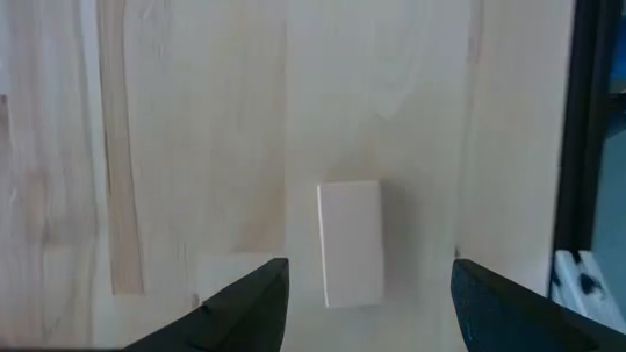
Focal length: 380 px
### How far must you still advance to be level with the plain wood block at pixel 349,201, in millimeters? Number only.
79

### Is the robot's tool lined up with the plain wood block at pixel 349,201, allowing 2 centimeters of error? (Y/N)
Y

